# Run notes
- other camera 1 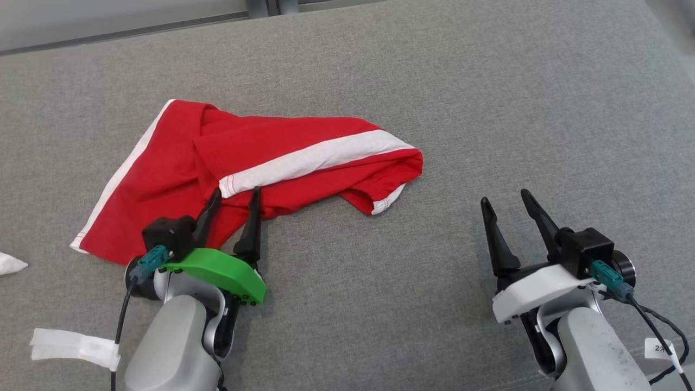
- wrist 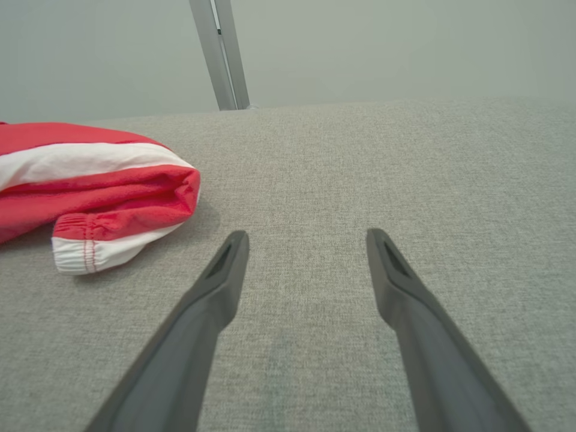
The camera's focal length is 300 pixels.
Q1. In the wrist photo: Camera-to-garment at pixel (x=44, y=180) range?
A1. The camera sees the garment at pixel (x=44, y=180) at a depth of 19 cm.

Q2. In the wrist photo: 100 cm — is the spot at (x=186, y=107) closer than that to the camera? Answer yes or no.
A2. yes

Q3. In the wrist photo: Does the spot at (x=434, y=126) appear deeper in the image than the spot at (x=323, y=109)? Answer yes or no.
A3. no

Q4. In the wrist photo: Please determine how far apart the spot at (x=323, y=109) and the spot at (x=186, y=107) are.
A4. The spot at (x=323, y=109) and the spot at (x=186, y=107) are 46 cm apart.

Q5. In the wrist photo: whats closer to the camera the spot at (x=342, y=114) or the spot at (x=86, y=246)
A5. Between the spot at (x=342, y=114) and the spot at (x=86, y=246), the lens is nearest to the spot at (x=86, y=246).

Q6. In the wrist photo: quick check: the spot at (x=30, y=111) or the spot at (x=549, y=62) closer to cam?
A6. Depth-wise, of the spot at (x=30, y=111) and the spot at (x=549, y=62), the nearer is the spot at (x=549, y=62).

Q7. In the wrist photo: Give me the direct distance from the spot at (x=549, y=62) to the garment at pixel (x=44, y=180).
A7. The distance separating the spot at (x=549, y=62) and the garment at pixel (x=44, y=180) is roughly 83 cm.

